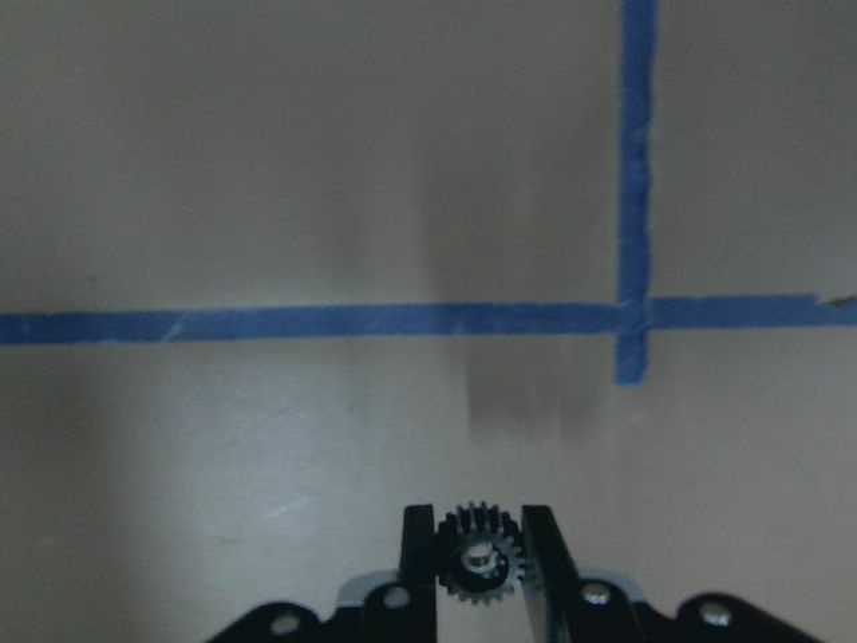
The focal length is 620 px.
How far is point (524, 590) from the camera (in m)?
0.153
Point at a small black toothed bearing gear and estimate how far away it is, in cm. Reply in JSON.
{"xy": [484, 563], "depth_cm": 15.2}
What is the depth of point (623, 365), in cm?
19.1
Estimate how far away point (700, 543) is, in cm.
20.1
